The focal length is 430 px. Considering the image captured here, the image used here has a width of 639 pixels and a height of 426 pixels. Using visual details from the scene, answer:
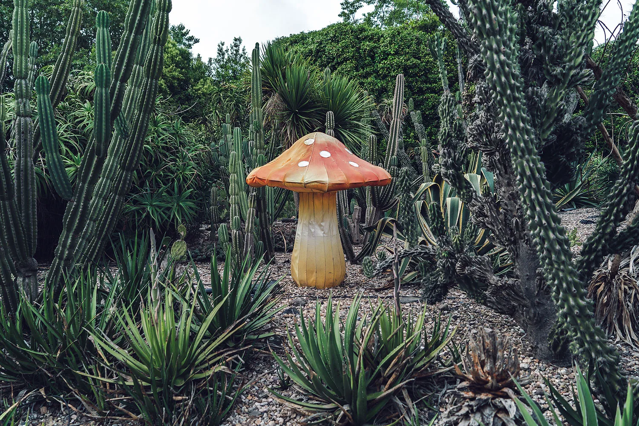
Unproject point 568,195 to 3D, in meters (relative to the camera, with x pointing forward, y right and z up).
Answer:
(3.47, 2.02, 0.14)

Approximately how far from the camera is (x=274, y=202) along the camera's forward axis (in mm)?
5262

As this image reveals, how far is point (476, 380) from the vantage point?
5.81 feet

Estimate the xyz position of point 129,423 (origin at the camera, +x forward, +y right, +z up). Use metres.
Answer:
(2.16, -0.96, -1.06)

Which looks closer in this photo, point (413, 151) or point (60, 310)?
point (60, 310)

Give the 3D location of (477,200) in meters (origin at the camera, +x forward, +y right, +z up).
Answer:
(2.64, 0.97, 0.08)

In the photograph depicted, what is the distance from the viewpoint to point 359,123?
7492mm

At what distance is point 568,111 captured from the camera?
94.3 inches

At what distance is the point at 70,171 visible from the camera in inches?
204

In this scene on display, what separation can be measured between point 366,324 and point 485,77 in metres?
1.69

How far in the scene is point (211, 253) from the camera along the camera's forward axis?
5438 mm

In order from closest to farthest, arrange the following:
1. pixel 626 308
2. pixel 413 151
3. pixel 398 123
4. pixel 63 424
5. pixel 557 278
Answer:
pixel 557 278 < pixel 63 424 < pixel 626 308 < pixel 398 123 < pixel 413 151

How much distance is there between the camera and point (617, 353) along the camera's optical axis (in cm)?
190

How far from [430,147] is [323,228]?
4926mm

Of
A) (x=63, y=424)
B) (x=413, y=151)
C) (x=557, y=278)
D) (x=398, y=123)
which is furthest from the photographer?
(x=413, y=151)

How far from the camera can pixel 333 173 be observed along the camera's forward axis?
3623 mm

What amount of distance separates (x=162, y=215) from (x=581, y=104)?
9.67 metres

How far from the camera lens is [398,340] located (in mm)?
2225

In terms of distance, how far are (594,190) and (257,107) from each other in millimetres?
7572

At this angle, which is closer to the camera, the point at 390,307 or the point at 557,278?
the point at 557,278

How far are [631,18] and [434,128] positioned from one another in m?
9.90

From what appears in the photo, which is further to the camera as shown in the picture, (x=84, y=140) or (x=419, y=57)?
(x=419, y=57)

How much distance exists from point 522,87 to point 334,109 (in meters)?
5.29
